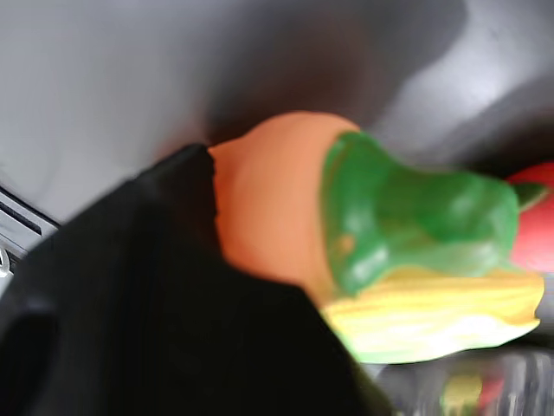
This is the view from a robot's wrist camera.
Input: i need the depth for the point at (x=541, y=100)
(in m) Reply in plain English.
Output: Depth: 0.075m.
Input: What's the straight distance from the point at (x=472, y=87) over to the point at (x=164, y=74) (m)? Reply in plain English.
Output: Around 0.088m.
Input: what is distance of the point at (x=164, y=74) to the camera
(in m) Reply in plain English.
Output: About 0.103m from the camera.
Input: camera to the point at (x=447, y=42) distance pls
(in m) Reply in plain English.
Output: Close to 0.073m.
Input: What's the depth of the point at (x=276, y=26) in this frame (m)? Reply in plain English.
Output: I'd estimate 0.083m.
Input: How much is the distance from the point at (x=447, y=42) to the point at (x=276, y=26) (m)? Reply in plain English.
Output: 0.043m or so.
